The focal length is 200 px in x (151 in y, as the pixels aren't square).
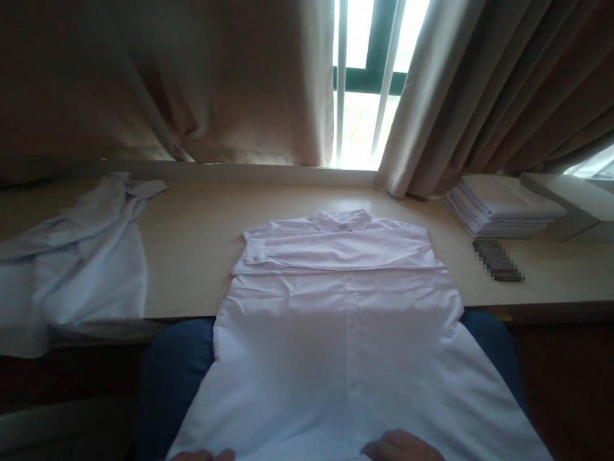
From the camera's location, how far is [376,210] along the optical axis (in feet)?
2.781

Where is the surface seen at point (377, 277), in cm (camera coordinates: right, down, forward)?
(16.0, 14.4, 44.3)

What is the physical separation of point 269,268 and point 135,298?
255 mm

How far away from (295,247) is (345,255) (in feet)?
0.432

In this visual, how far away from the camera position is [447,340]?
1.071ft

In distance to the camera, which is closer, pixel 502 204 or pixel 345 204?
pixel 502 204

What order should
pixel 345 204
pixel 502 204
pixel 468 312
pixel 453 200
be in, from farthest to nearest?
pixel 345 204 > pixel 453 200 > pixel 502 204 > pixel 468 312

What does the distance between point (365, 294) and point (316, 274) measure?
124 mm

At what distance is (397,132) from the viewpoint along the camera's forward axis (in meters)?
0.567

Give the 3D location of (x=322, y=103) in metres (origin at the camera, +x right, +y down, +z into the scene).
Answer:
(0.047, -0.488, 0.596)

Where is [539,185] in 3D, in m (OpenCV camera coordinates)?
(0.791, -0.207, 0.537)

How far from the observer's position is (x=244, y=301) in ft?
1.438

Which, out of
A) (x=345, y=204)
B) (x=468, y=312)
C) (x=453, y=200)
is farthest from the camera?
(x=345, y=204)

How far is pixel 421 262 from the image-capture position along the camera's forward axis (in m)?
0.449

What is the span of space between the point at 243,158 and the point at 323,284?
0.701 m

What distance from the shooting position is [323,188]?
0.878 meters

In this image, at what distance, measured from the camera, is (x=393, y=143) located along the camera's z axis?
59.9 centimetres

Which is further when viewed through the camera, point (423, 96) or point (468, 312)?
point (423, 96)

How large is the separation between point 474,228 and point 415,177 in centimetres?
28.3

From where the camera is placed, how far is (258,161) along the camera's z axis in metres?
0.823

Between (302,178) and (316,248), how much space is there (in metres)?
0.478

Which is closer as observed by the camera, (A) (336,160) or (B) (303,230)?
(B) (303,230)

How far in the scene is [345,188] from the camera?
2.745ft
